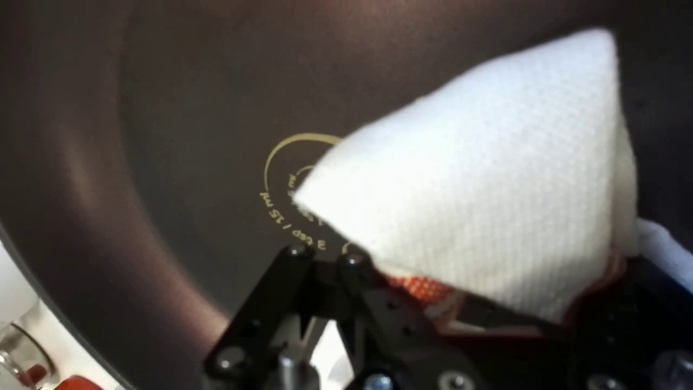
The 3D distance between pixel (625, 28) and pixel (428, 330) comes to 10.8 cm.
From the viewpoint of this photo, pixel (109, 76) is 21.2 cm away.
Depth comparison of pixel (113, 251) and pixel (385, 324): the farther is pixel (113, 251).
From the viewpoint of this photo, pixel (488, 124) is 10.9 cm away.
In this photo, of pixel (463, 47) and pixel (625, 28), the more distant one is pixel (463, 47).
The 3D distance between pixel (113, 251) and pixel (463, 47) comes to 24.4 cm.
